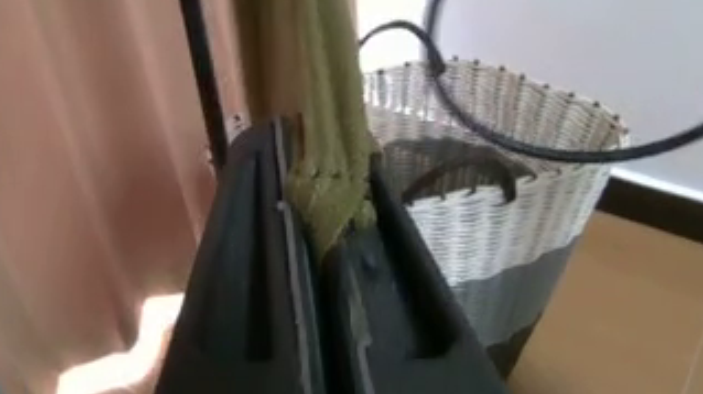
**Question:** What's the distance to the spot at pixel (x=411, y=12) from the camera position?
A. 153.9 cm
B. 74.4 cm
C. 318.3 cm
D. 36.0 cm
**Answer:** A. 153.9 cm

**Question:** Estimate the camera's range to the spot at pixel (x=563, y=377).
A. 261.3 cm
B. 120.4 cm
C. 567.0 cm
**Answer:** B. 120.4 cm

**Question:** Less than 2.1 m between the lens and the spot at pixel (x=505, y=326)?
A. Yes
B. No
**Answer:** A. Yes

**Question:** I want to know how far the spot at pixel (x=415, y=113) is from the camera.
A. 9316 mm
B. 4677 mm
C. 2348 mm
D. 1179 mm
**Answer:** D. 1179 mm

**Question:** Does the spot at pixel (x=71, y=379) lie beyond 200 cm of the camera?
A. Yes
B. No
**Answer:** B. No

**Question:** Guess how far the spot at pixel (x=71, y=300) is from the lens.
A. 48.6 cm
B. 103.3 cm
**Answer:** B. 103.3 cm

